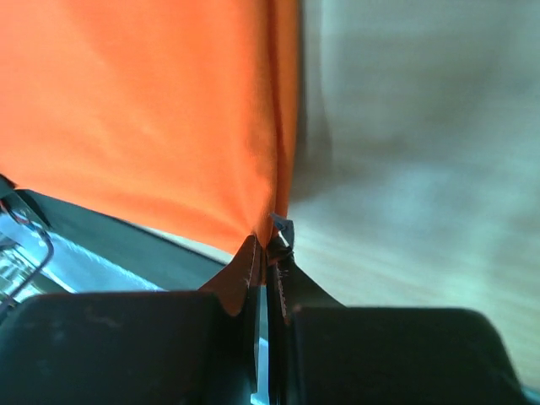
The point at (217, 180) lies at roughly 14.4 centimetres from the camera.
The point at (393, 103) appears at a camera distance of 9.7 centimetres.
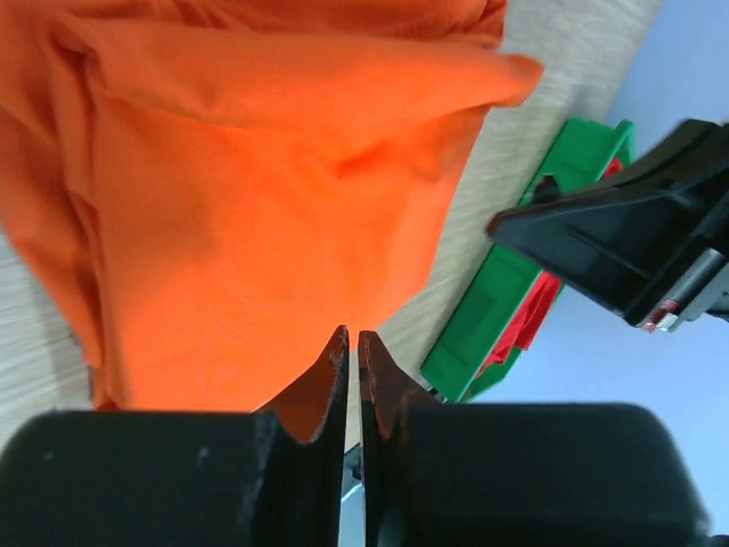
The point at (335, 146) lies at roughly 18.4 centimetres from the camera.
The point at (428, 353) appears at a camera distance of 55.0 centimetres.
